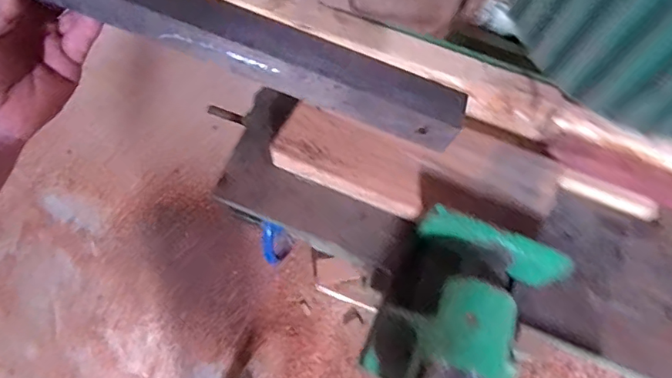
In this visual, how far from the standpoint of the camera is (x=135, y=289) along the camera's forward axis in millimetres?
1325

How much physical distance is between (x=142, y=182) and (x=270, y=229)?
2.885ft

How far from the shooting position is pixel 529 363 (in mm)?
1321

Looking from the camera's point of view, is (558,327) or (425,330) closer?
(425,330)

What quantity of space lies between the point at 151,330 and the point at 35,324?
0.28 meters

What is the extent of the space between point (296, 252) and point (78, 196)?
2.049 ft

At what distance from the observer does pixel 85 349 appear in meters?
1.24

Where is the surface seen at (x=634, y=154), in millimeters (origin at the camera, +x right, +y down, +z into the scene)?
(273, -34, 489)

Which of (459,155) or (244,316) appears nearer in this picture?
(459,155)

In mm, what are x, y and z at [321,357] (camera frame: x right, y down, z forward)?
(-40, 410, 1283)

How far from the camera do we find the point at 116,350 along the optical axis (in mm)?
1265

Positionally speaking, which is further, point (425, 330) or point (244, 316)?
point (244, 316)

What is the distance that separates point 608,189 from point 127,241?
1198mm

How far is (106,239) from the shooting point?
1.36 meters

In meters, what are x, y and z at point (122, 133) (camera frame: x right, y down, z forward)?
(-0.613, -0.160, 1.412)

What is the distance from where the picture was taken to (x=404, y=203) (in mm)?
492

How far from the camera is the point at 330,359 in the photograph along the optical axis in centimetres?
128.4

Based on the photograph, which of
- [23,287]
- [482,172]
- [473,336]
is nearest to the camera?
[473,336]

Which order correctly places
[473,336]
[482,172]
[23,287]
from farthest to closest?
[23,287] > [482,172] > [473,336]

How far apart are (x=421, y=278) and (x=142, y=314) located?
1.01 m

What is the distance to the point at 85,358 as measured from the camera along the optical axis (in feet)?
4.06

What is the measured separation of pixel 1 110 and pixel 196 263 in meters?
1.07

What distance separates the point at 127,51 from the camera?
1.39 metres
